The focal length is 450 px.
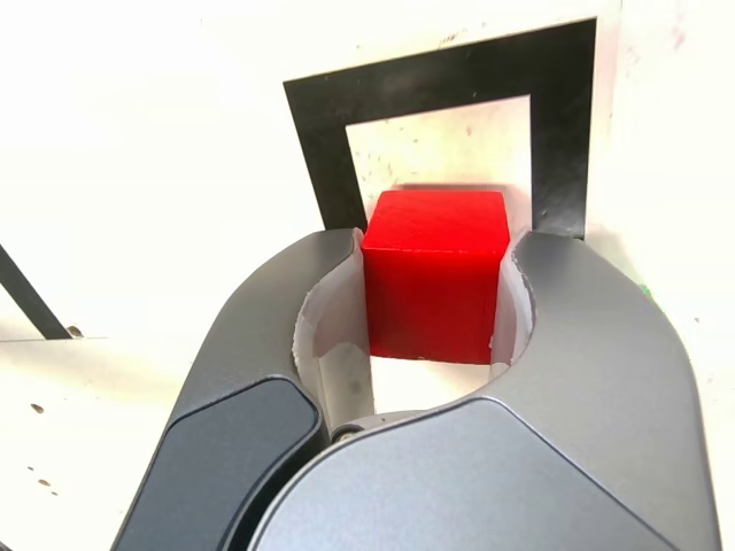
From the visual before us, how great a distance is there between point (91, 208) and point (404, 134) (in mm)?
144

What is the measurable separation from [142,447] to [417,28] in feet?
1.034

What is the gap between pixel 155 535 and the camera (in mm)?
57

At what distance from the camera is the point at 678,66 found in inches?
5.11

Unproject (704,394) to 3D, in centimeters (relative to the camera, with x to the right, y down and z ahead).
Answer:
(15.1, 5.2, 19.6)

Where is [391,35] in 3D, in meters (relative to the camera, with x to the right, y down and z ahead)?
(0.008, -0.075, 0.139)

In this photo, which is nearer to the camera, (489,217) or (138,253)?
(489,217)

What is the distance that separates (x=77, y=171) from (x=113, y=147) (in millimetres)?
24

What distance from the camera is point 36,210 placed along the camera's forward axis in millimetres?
206

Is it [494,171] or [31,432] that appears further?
[31,432]

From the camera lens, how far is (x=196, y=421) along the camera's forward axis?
71 mm

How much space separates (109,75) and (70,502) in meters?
0.395

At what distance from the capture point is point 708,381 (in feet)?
0.629

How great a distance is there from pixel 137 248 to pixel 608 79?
0.655 ft

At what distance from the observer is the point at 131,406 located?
0.286m

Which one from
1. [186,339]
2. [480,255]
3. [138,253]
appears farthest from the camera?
[186,339]

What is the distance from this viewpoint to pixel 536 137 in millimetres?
148

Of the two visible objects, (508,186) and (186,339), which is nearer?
(508,186)

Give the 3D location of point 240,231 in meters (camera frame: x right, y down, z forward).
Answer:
(-0.053, -0.019, 0.191)

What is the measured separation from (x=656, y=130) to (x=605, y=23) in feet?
0.123

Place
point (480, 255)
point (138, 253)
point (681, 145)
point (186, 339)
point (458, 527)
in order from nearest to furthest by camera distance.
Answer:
point (458, 527) → point (480, 255) → point (681, 145) → point (138, 253) → point (186, 339)

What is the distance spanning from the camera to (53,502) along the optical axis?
40.0 centimetres

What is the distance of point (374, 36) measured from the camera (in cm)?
14.0
